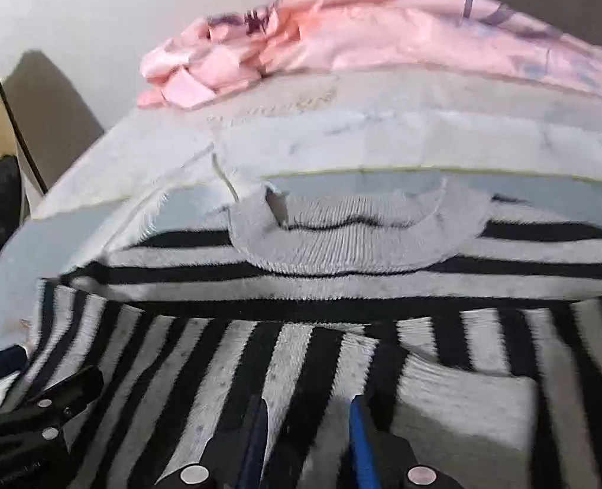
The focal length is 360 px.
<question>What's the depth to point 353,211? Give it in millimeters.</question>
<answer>223 mm</answer>
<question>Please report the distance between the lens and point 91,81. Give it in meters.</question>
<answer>0.819 m</answer>
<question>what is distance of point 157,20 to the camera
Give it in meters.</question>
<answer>0.674 m</answer>
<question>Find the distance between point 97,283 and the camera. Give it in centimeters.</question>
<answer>22.9 cm</answer>
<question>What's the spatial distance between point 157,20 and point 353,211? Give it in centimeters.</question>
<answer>76.5 cm</answer>
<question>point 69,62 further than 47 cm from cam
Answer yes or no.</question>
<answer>Yes</answer>
